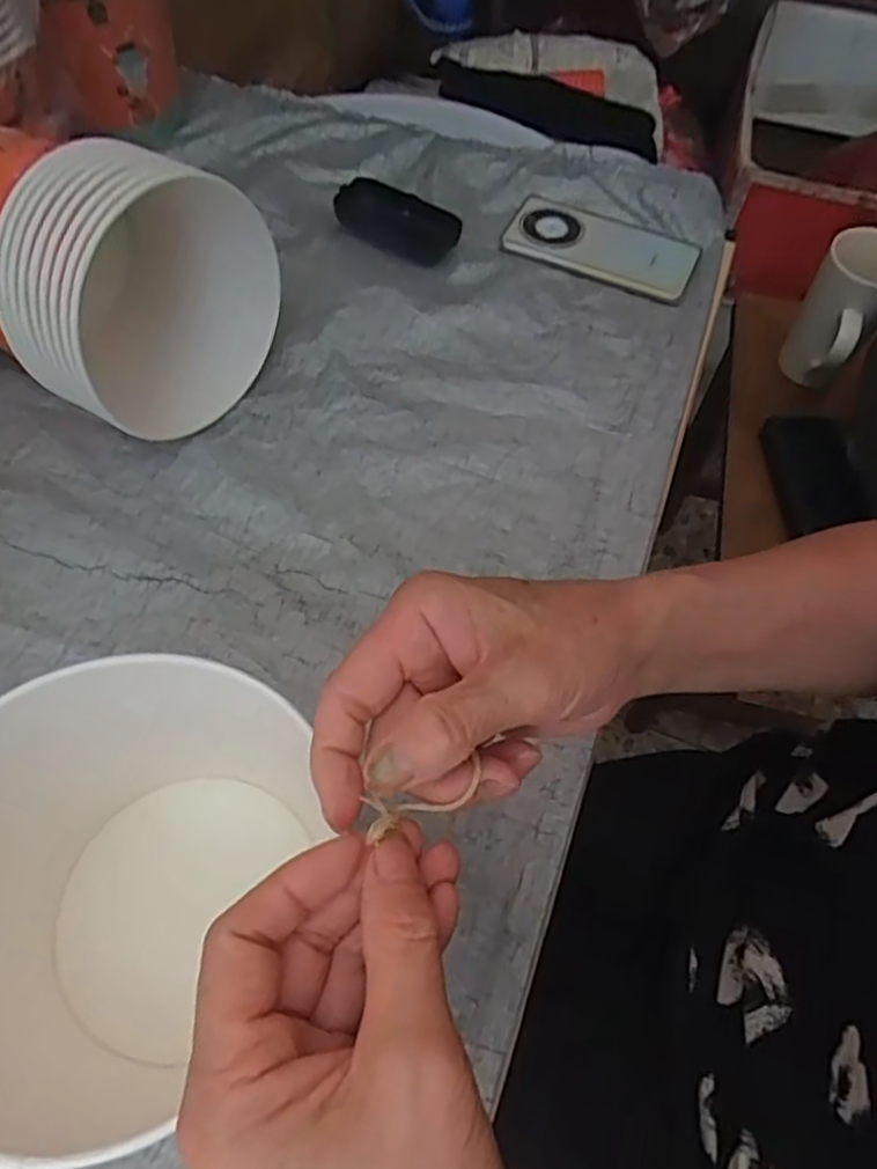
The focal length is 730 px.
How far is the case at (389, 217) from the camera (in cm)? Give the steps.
Edges: (334, 196), (455, 246)
True size across the view ≈ 11.3 cm
Size in the image = √((455 - 334)² + (246 - 196)²) = 131 px
Distance from the camera = focal length · true size / size in the image = 730 · 11.3 / 131 = 63.0 cm
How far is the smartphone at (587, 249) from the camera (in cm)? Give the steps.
Edges: (512, 219), (690, 278)
True size across the view ≈ 16.4 cm
Size in the image = √((690 - 512)² + (278 - 219)²) = 188 px
Distance from the camera = focal length · true size / size in the image = 730 · 16.4 / 188 = 63.7 cm
